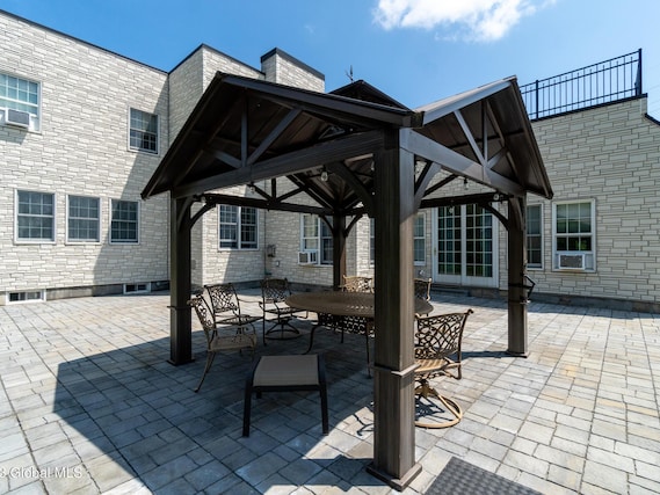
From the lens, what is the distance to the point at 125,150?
10.6 metres

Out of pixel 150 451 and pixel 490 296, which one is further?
pixel 490 296

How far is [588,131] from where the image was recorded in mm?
7794

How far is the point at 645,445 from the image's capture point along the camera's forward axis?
254cm

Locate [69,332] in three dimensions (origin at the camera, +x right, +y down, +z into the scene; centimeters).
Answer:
(-481, 156, 604)

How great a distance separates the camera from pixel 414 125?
2025 millimetres

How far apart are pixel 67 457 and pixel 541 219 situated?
9.98m

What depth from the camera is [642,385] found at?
3612mm

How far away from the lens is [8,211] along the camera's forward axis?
8.50m

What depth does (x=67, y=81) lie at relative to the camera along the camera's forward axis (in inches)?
374

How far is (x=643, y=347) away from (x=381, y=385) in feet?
16.9

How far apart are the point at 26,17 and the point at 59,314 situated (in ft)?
26.4

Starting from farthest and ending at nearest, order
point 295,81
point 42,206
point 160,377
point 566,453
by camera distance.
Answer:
1. point 295,81
2. point 42,206
3. point 160,377
4. point 566,453

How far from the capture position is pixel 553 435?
2679 millimetres

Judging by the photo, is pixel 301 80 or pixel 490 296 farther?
pixel 301 80

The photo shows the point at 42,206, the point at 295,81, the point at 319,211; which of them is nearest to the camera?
the point at 319,211

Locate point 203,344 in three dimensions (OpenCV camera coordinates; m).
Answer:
(-2.06, 1.59, 5.32)

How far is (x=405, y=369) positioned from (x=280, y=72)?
1182cm

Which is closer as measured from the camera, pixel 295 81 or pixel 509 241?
pixel 509 241

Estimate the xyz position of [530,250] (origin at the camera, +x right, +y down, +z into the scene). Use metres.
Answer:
(5.44, 0.09, 8.71)

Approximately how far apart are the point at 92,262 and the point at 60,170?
8.99 ft

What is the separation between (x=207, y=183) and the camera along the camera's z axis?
156 inches

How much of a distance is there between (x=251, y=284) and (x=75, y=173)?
6.25m
